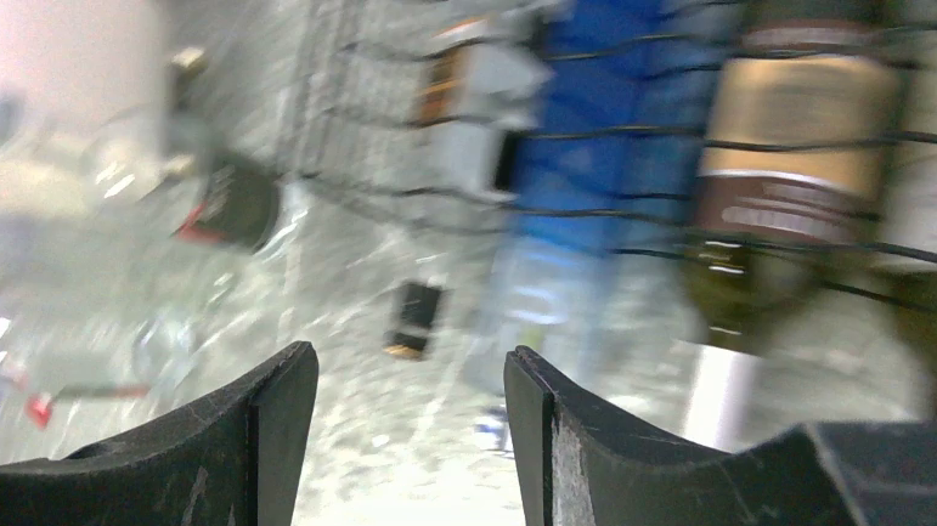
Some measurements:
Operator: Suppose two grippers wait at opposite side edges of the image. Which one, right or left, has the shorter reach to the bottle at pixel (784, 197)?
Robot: right
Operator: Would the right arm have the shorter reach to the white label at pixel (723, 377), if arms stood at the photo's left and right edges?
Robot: yes
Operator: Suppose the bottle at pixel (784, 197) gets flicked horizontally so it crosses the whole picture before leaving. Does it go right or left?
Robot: left
